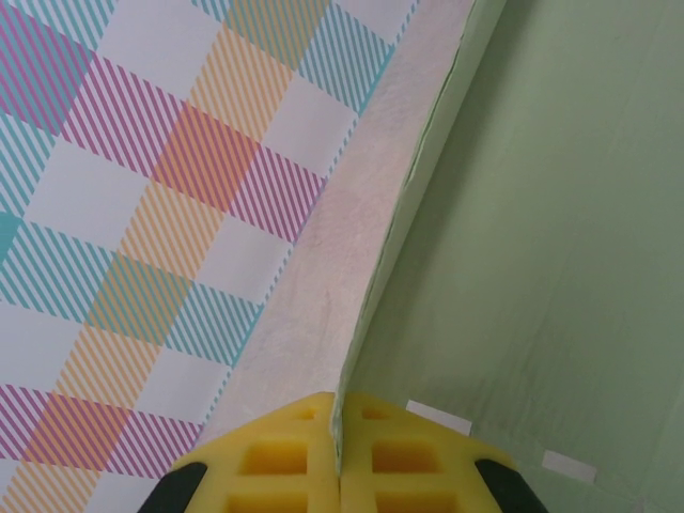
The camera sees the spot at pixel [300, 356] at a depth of 371 millimetres.
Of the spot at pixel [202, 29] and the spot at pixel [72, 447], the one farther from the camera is the spot at pixel [72, 447].
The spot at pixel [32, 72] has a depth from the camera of 380 millimetres.
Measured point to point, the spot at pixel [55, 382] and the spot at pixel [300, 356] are 297 millimetres apart.
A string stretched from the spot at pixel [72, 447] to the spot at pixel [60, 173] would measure 316 millimetres.
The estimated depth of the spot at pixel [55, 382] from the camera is 458 millimetres.
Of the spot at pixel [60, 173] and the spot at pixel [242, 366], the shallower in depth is the spot at pixel [60, 173].
